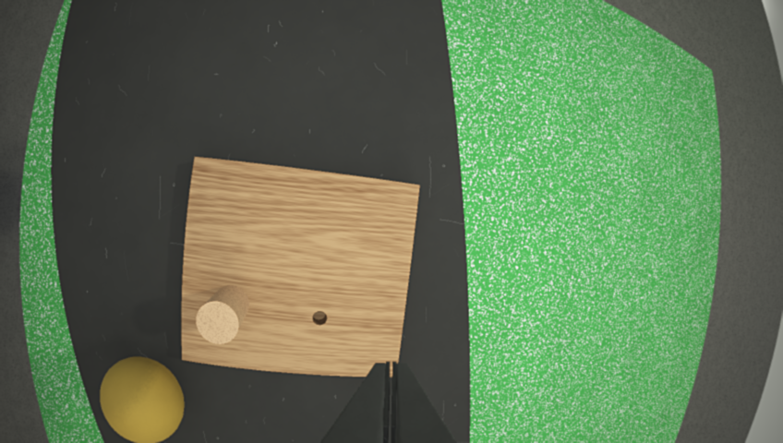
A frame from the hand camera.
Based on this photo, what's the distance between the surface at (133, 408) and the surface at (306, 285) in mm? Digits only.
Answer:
146
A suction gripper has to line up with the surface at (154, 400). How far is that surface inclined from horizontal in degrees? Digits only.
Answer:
50
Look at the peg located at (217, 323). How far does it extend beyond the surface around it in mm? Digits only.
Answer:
47
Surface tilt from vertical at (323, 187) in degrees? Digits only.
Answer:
90
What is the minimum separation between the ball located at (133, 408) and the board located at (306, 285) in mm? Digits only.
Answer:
13
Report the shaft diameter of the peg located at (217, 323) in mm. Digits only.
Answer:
25
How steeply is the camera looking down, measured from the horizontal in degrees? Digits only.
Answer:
76
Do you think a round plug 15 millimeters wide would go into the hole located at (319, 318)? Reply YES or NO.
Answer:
NO
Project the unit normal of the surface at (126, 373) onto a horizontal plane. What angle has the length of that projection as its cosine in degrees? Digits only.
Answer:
27
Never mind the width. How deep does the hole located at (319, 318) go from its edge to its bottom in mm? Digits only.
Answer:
14
